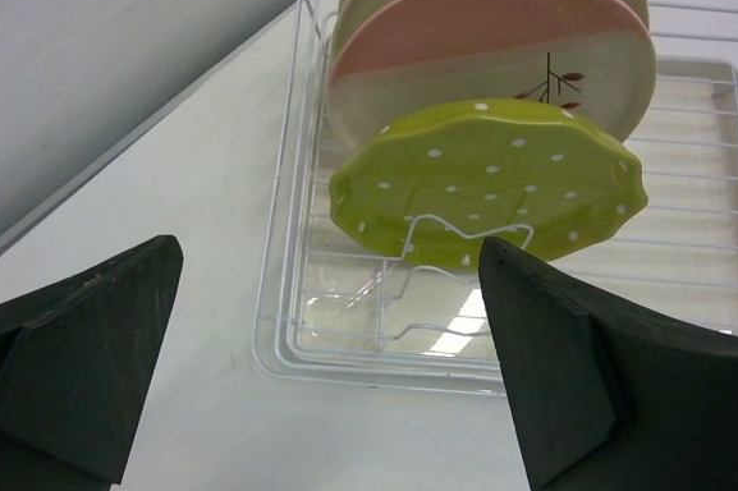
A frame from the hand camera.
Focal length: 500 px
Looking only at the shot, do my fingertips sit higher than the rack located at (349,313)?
yes
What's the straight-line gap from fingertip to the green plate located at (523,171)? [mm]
177mm
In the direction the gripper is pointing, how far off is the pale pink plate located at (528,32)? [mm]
166mm
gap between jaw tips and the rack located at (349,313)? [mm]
276mm
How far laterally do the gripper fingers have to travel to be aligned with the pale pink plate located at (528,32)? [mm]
109mm right
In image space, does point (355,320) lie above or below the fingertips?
below
